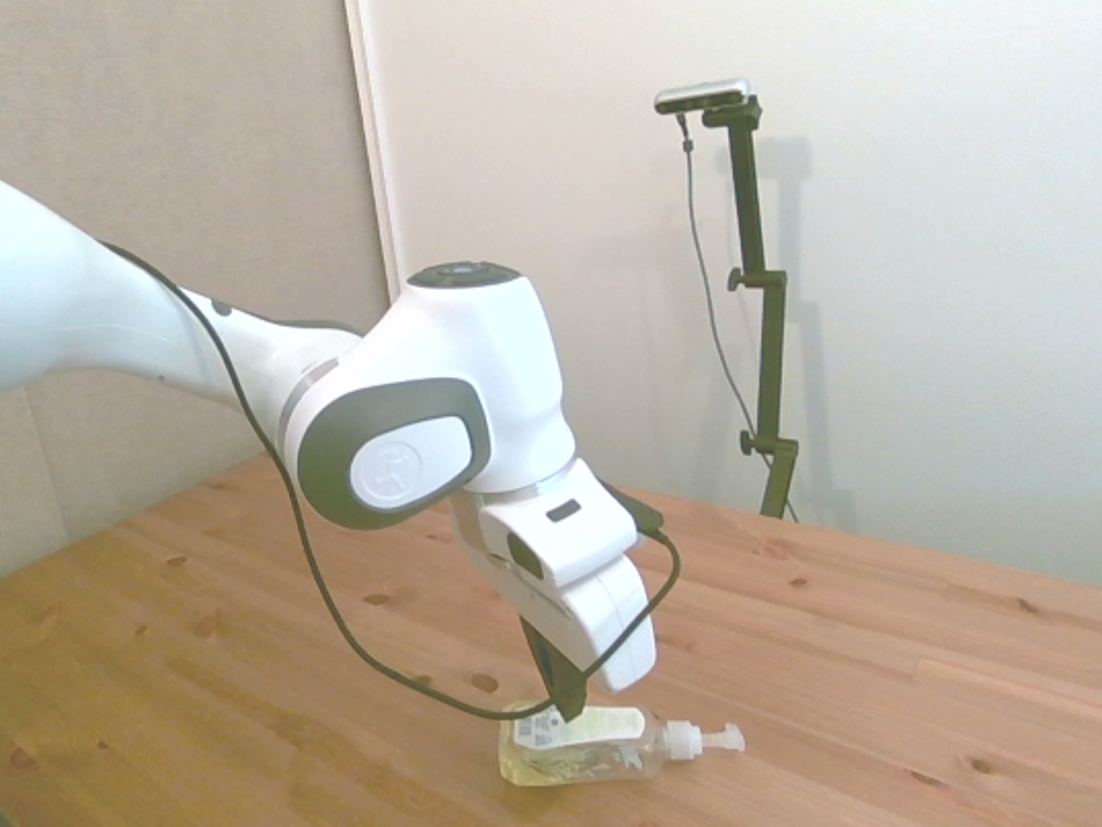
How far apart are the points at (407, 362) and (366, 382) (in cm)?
2.6
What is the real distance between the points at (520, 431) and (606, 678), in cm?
14.9
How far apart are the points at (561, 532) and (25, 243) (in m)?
0.316
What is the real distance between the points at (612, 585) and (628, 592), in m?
0.010
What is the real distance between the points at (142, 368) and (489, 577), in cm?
28.5
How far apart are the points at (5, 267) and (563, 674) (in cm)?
43.1
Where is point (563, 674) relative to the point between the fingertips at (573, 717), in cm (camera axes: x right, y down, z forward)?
-1.3, -4.7, -3.6
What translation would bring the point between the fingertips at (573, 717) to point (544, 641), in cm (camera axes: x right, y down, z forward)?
-2.5, -6.9, -3.5
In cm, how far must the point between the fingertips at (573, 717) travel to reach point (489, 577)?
12.0
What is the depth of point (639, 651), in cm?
47.1
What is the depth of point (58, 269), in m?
0.378
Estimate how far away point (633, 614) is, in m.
0.467
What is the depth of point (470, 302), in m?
0.452
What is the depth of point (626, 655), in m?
0.467
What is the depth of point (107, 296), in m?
0.437
